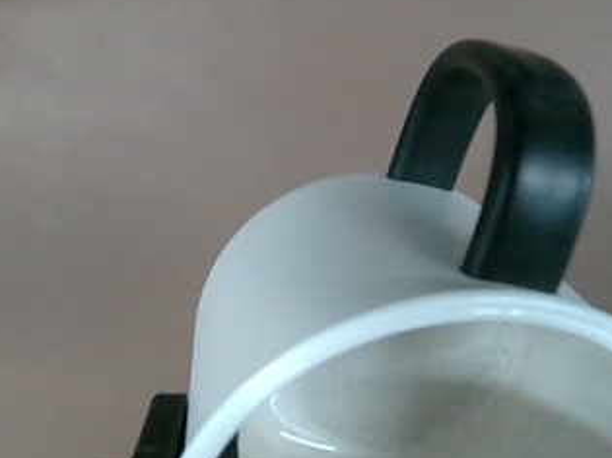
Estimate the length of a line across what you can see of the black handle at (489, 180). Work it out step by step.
Actual size ≈ 3.8 cm
Opposite edges: (462, 269), (530, 52)
Size in pixels = √((530 - 462)² + (269 - 52)²) = 227 px
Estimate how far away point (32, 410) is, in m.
0.49
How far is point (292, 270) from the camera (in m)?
0.14
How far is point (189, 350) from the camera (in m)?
0.48
